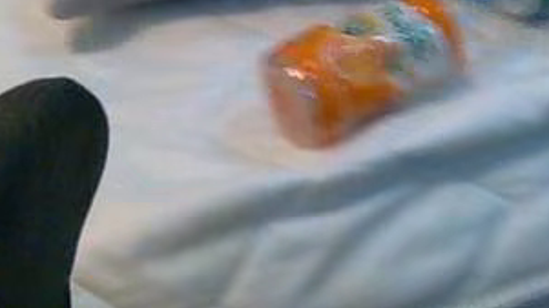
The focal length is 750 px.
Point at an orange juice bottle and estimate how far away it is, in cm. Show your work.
Position in the image: (347, 71)
Edges: (272, 110), (456, 18)
Size in the image = √((456 - 272)² + (110 - 18)²) = 206 px
Actual size ≈ 10.6 cm
Distance from the camera = focal length × actual size / size in the image = 750 × 10.6 / 206 = 38.6 cm
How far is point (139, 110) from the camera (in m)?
0.43
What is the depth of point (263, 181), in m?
0.37
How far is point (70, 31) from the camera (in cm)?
50.4
